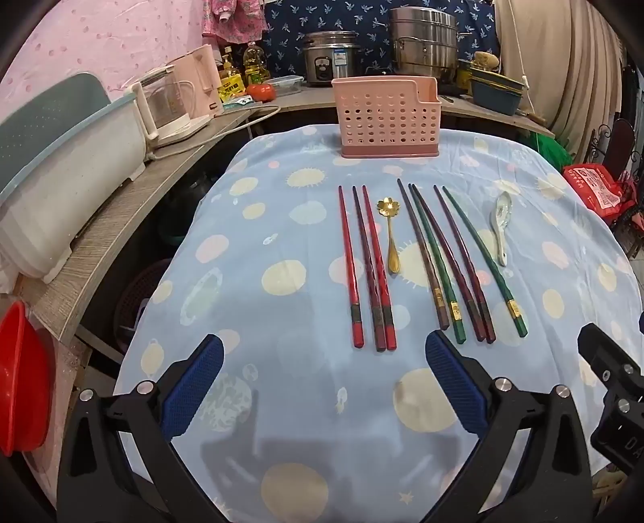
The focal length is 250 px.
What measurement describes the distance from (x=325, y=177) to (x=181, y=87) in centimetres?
57.0

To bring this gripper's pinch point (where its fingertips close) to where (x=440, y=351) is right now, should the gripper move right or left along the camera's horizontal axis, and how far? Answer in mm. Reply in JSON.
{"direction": "right", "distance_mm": 51}

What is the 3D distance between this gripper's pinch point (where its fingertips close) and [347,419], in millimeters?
85

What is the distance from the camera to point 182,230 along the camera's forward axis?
630mm

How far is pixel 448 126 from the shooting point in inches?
28.31

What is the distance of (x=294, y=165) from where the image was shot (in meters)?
0.423

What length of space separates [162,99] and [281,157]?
397 mm

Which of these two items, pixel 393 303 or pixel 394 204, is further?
pixel 394 204

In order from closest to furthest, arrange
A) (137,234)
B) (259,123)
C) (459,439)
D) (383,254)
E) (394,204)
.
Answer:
(459,439) < (383,254) < (394,204) < (137,234) < (259,123)

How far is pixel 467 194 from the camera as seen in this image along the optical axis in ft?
1.022

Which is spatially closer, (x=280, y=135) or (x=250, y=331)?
(x=250, y=331)

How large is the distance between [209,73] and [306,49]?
0.490 meters

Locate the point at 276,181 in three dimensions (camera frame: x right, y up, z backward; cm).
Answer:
(-7.6, 13.2, -39.1)

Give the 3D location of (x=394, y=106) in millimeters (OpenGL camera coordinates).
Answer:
(119, 257, -342)

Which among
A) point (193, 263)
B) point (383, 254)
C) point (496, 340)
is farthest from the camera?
point (193, 263)

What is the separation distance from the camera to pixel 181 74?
471 millimetres

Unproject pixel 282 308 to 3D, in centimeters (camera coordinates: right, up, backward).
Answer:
(-3.8, -4.5, -22.8)

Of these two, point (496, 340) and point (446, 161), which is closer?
point (496, 340)

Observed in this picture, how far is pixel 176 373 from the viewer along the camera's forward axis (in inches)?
2.87

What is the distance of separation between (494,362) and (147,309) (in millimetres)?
369

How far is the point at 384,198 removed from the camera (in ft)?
1.067

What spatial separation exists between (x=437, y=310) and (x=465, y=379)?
5.69 inches

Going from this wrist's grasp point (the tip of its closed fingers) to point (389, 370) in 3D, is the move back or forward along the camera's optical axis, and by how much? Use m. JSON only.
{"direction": "forward", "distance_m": 0.045}

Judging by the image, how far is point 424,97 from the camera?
364 millimetres

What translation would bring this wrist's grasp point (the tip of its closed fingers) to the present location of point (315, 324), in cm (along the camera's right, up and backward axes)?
(-0.6, -2.1, -8.3)

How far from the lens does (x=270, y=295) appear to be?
240 millimetres

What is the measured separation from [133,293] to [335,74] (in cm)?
105.0
